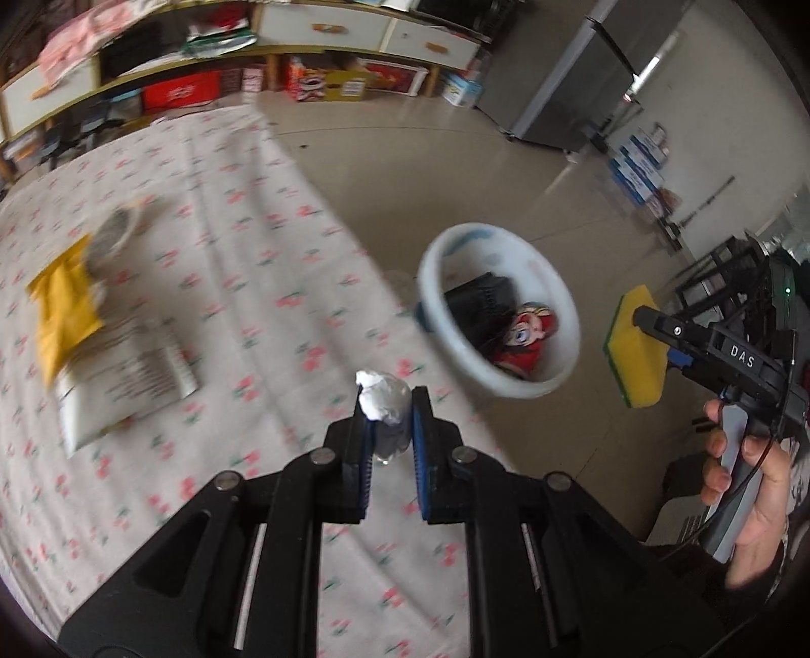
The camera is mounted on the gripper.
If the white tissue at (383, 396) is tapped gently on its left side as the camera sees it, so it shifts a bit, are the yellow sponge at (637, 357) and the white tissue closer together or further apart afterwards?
closer together

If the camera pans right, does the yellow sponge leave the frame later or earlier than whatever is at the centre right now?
later

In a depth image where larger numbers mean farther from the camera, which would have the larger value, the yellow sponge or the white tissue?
the yellow sponge

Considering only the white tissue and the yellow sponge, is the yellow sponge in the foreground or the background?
the background

